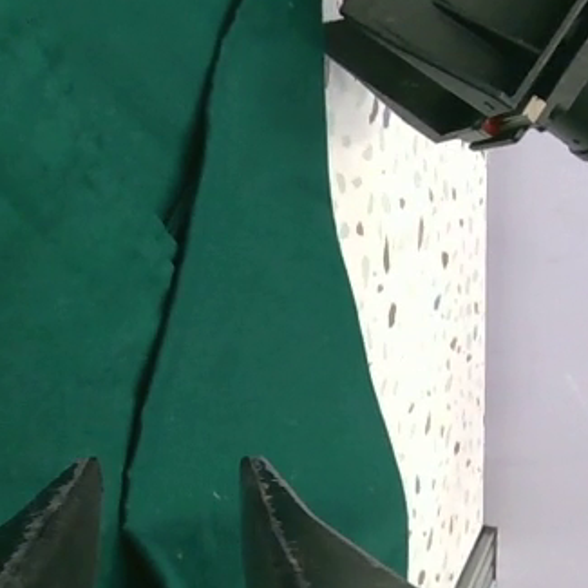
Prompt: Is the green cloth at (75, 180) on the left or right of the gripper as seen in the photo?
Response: Left, judging by the image.

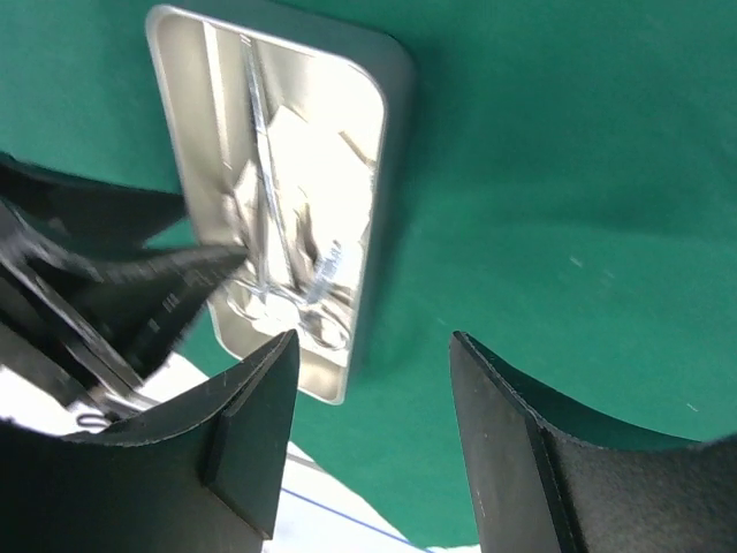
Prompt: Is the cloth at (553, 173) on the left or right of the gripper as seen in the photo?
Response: Right, judging by the image.

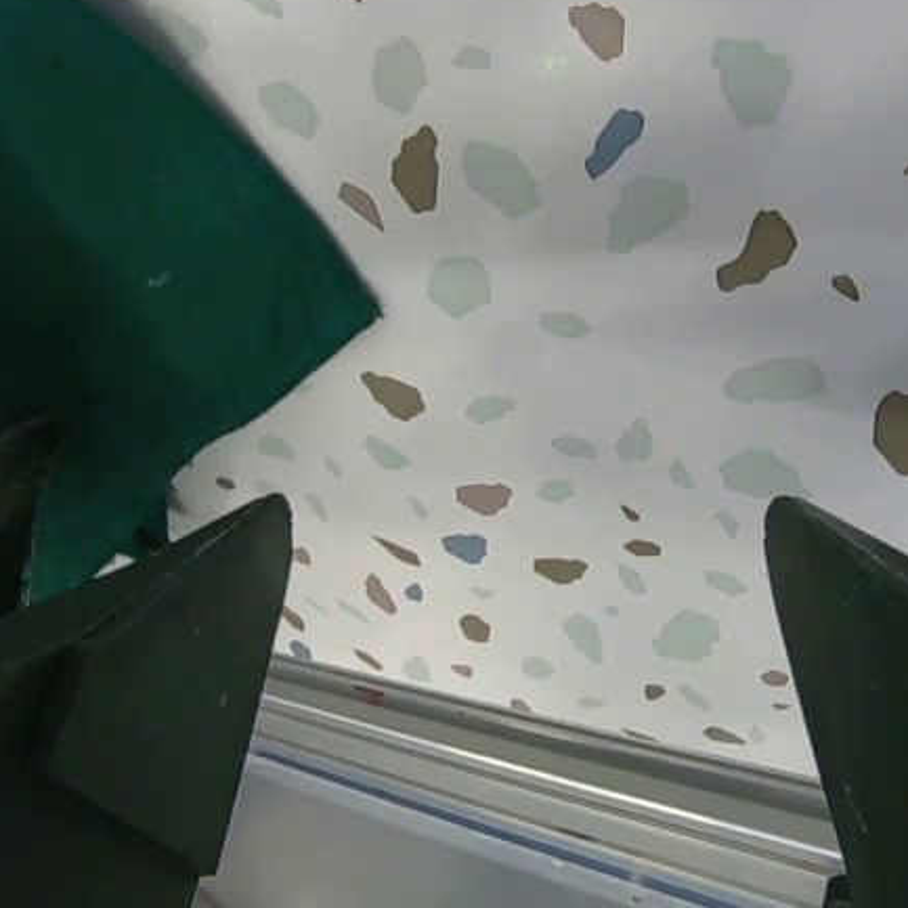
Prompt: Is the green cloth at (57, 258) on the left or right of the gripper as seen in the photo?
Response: Left, judging by the image.

